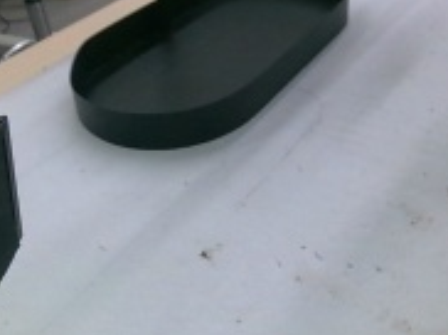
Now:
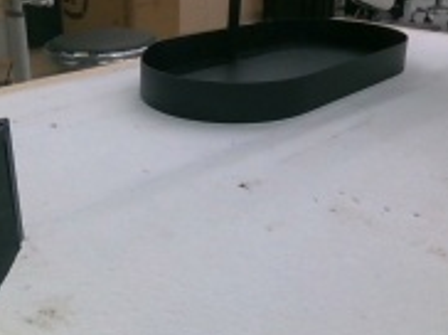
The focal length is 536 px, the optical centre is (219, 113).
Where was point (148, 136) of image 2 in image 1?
[97, 186]
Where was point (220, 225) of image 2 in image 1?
[189, 323]
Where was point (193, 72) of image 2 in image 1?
[128, 64]
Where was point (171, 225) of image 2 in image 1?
[140, 333]
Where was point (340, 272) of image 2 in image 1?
out of view
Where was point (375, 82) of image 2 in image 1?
[320, 49]
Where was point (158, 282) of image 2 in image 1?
out of view
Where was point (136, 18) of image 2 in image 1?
out of view
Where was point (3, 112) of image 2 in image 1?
out of view
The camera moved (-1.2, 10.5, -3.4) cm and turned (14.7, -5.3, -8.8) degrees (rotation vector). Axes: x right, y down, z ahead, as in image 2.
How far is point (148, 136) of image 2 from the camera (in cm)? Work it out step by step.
Same point in image 1: (97, 186)
Lens distortion: small
Corrected for the turn = (97, 186) rotated by (-14.7, 5.3, 8.8) degrees = (121, 314)
Disparity in y = 314 - 136 = 178 px
Pixels from centre = 314 - 113 = 201 px
Depth = (focal length × move down - pixels from centre × move ahead) / disparity = (536 × 10.5 - 201 × (-3.4)) / 178 = (5628 - (-683.4)) / 178 = 6311.4 / 178 = 35.5 cm
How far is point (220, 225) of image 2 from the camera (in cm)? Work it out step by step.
Same point in image 1: (189, 323)
Lens distortion: small
Corrected for the turn = (189, 323) rotated by (-14.7, 5.3, 8.8) degrees = (190, 497)
Disparity in y = 497 - 225 = 272 px
Pixels from centre = 497 - 113 = 384 px
Depth = (focal length × move down - pixels from centre × move ahead) / disparity = (536 × 10.5 - 384 × (-3.4)) / 272 = (5628 - (-1305.6)) / 272 = 6933.6 / 272 = 25.5 cm
